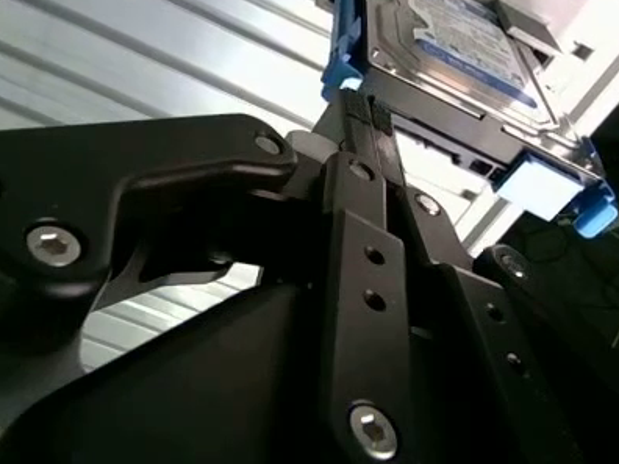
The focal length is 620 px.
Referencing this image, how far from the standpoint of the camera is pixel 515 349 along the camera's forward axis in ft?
0.30

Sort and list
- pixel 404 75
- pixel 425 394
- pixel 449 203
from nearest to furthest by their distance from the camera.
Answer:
pixel 425 394, pixel 404 75, pixel 449 203

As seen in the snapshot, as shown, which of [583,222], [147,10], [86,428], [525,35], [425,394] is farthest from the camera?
[147,10]

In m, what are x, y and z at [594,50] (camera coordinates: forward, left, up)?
(0.354, -0.169, 0.107)

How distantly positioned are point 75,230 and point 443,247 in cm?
6.8

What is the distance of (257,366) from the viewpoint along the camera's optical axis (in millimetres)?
77

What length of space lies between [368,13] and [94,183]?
179mm

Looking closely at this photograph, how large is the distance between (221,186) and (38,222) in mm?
36

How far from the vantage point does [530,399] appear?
0.08 meters

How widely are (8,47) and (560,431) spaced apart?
39.3cm

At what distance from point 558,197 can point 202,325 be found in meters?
0.19

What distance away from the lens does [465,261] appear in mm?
118

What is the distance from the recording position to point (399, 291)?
0.302ft

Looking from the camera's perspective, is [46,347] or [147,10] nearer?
[46,347]

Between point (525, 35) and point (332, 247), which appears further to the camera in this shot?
point (525, 35)

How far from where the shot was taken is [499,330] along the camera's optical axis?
0.09 m

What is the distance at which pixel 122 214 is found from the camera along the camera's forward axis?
8.9cm

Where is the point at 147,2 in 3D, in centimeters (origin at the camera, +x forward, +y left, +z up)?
(35.1, 9.5, 13.4)

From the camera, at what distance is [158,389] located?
2.69 inches

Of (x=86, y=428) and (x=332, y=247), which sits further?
(x=332, y=247)

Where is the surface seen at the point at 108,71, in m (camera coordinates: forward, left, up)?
(0.382, 0.126, 0.101)

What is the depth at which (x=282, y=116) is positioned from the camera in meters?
0.40

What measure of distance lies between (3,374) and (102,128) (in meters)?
0.04
